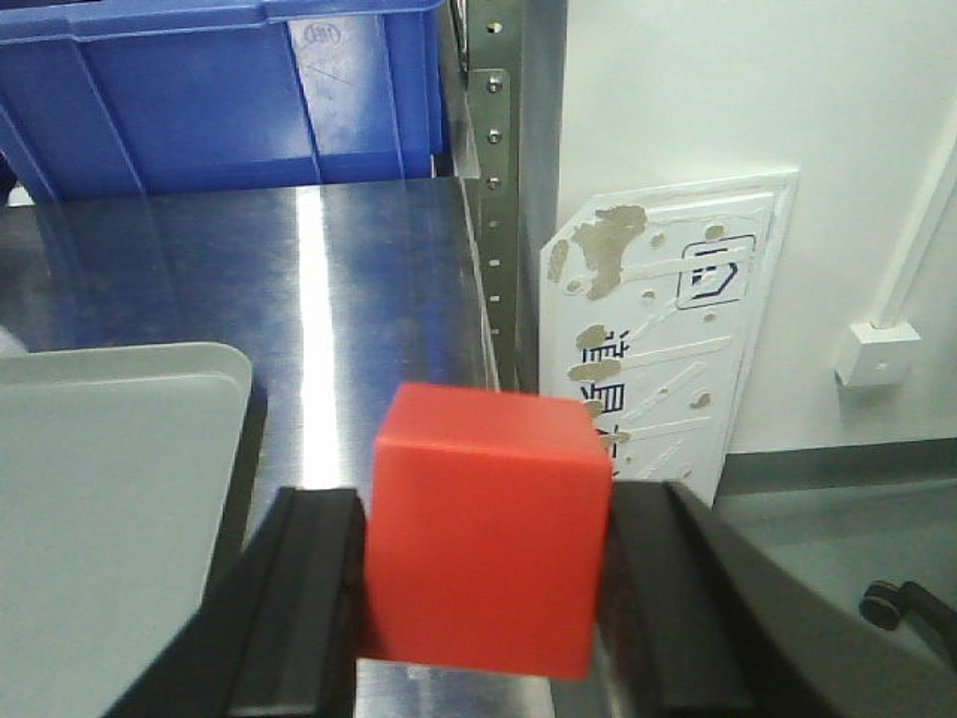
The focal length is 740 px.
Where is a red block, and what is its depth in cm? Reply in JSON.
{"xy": [494, 485], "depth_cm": 9.8}
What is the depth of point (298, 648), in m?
0.077
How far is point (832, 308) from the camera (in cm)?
100.9
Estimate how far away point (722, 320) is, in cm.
97.7
